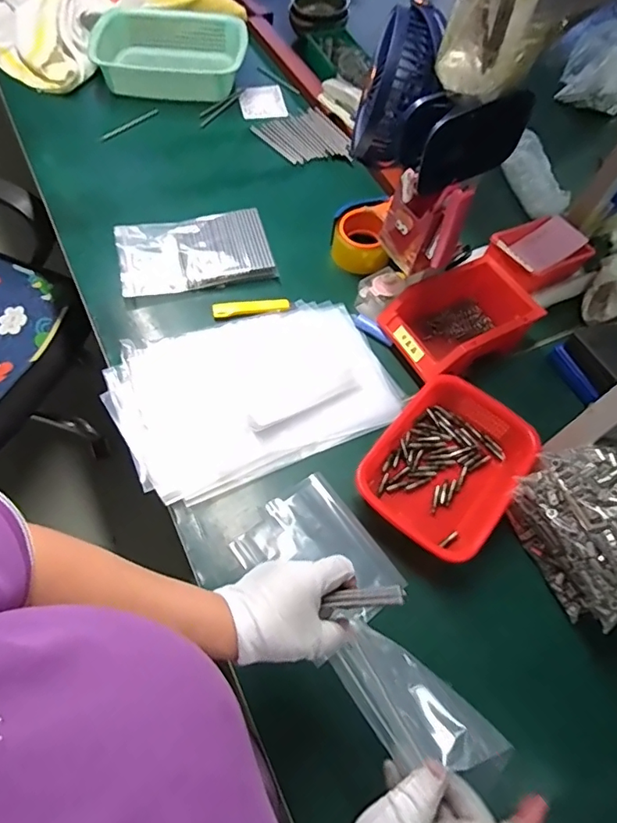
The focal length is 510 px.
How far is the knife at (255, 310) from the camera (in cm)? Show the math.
Edge pixels: (212, 312), (291, 304)
Actual span parallel to the image plane ≈ 12.0 cm
Span in pixels = √((291 - 212)² + (312 - 304)²) = 79 px
Distance = focal length × actual span / span in pixels = 510 × 12.0 / 79 = 77.5 cm
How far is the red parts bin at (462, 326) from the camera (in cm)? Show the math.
Edge pixels: (396, 351), (521, 286)
Actual span parallel to the image plane ≈ 19.7 cm
Span in pixels = √((521 - 396)² + (351 - 286)²) = 141 px
Distance = focal length × actual span / span in pixels = 510 × 19.7 / 141 = 71.3 cm
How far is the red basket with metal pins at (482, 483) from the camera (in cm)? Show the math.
Edge pixels: (500, 401), (402, 533)
Actual span parallel to the image plane ≈ 20.2 cm
Span in pixels = √((500 - 402)² + (533 - 401)²) = 164 px
Distance = focal length × actual span / span in pixels = 510 × 20.2 / 164 = 62.8 cm
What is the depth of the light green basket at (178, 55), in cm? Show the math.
Edge pixels: (89, 45), (245, 57)
Actual span parallel to the image plane ≈ 32.1 cm
Span in pixels = √((245 - 89)² + (57 - 45)²) = 156 px
Distance = focal length × actual span / span in pixels = 510 × 32.1 / 156 = 104.9 cm
